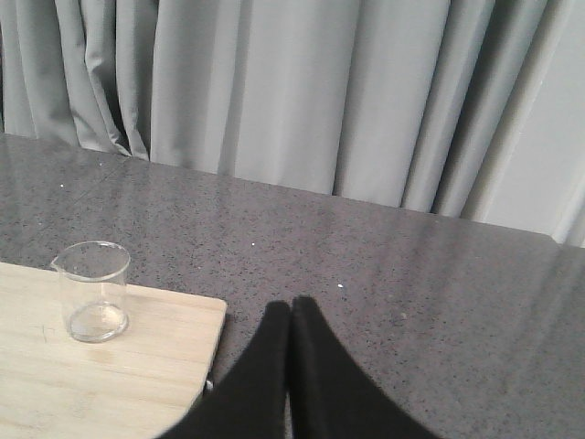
**How far does the camera sit from the point at (x=8, y=327)? (Unit: meters)**
~0.336 m.

**If I'm looking through this camera, how far away is the point at (x=303, y=133)? (Unit: meters)**
~0.665 m.

**nearer the camera? the point at (x=361, y=403) or the point at (x=371, y=188)**
The point at (x=361, y=403).

**I want to know how far the point at (x=406, y=210) is from the camera. (Unit: meters)**
~0.697 m.

**Work out whether the point at (x=329, y=359) or the point at (x=262, y=265) is the more distant one.**
The point at (x=262, y=265).

